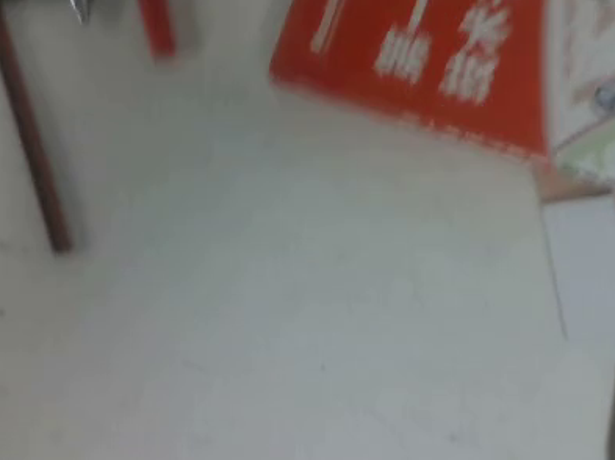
The depth at the point at column 420, row 97 is 32.0 cm.
distance from the point at column 420, row 97 to the point at column 151, row 80 is roughly 10.2 cm
Relative to the camera, the point at column 222, row 38 sits at a depth of 35.0 cm.
The depth of the point at column 520, row 241 is 32.6 cm.
The camera is separated from the point at column 151, row 80 by 35.1 cm.
The straight-line distance between the point at column 222, row 38 and the point at column 113, row 115 is 5.0 cm.
Along the camera's viewing axis, the point at column 595, row 160 is 31.0 cm out.
